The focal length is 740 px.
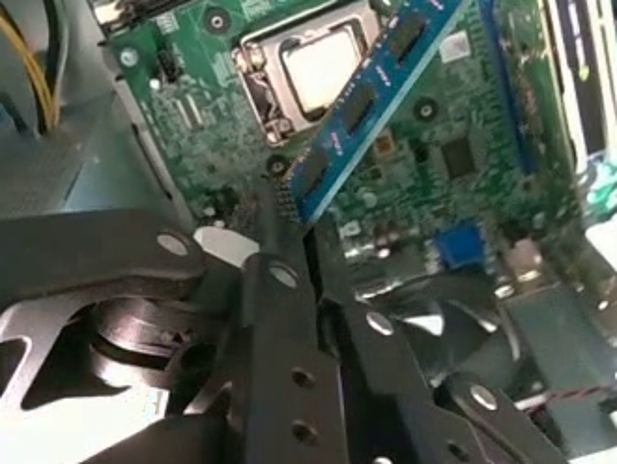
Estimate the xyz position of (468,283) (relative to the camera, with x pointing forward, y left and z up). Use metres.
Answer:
(0.331, -0.069, -0.023)

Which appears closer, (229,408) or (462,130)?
(229,408)

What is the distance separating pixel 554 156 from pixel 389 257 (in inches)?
4.17

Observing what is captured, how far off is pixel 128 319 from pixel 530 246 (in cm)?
29.6

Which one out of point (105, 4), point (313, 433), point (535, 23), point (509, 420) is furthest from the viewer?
point (105, 4)

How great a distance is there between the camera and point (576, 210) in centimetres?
31.5

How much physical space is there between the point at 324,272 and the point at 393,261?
0.834 feet

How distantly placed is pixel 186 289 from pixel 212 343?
0.011m

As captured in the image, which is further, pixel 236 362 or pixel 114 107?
pixel 114 107

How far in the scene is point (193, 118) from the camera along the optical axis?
35.2 cm

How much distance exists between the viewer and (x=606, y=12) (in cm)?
33.4

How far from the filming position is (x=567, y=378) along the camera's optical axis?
0.306 m

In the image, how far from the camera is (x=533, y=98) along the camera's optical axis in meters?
0.315

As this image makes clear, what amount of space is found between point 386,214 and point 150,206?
0.119 m

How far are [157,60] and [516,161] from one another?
0.590 ft

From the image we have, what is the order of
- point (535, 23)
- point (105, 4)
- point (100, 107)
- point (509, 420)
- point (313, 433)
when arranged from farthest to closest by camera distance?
point (100, 107)
point (105, 4)
point (535, 23)
point (509, 420)
point (313, 433)

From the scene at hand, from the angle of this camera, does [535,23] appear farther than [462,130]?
No

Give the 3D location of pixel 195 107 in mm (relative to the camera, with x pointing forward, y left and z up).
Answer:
(349, 53, 58)

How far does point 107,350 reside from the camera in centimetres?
11.0

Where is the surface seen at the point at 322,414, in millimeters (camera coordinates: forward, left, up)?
(91, -2, -22)

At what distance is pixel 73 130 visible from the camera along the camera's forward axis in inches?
12.39

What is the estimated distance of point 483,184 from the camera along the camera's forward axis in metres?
0.381

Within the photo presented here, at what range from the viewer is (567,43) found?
10.97 inches
